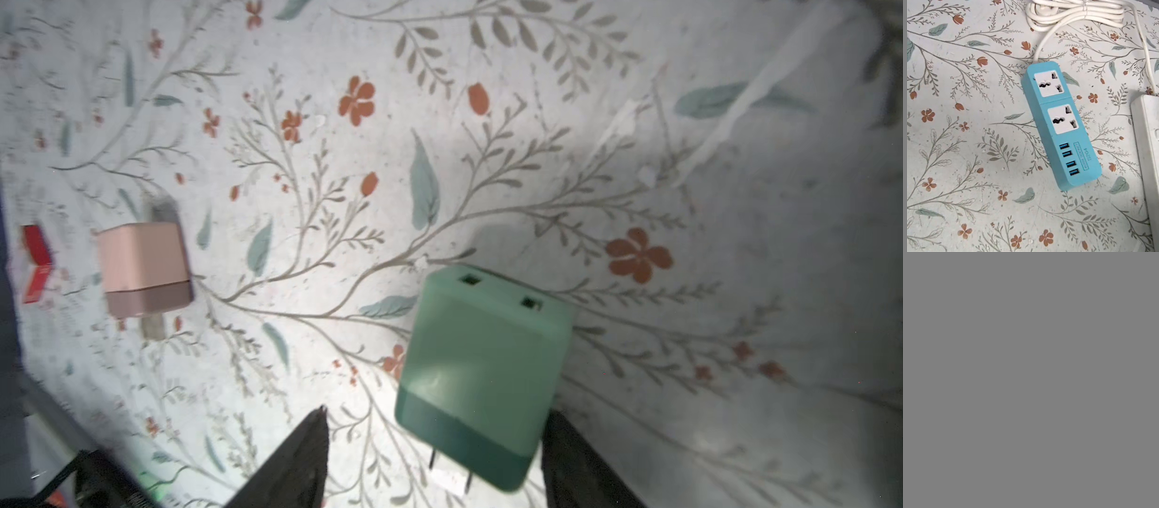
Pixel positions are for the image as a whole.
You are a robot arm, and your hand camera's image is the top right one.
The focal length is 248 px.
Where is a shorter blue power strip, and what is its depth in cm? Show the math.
Location: (1062, 126)
Endpoints: (1034, 63), (1082, 184)
Span in the image = sqrt((1082 - 1034)**2 + (184 - 63)**2) = 130 px
True span ~ 15.9 cm
Distance from the camera = focal length * true span / span in the image = 248 * 15.9 / 130 = 30.3 cm
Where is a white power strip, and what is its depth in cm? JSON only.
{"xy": [1157, 171], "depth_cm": 32.2}
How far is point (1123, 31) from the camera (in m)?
0.447
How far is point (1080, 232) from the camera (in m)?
0.300
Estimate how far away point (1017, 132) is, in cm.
32.6
